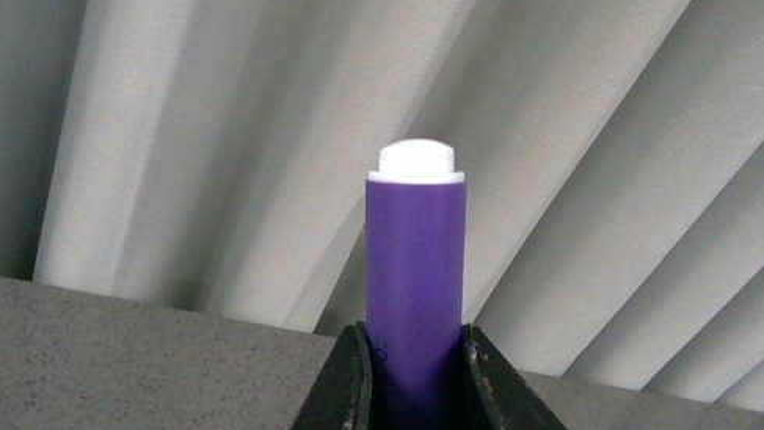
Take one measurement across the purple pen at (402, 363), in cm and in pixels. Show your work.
True size ~ 1.2 cm
Endpoints: (373, 363), (456, 363)
Size in pixels = 456 - 373 = 83 px
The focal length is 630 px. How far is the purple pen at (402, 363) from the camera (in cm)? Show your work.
Depth = focal length * true size / size in pixels = 630 * 1.2 / 83 = 9.1 cm
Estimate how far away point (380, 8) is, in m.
0.356
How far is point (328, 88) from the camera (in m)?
0.386
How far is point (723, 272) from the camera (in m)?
0.554
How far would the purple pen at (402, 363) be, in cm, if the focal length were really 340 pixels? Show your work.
Depth = focal length * true size / size in pixels = 340 * 1.2 / 83 = 4.9 cm
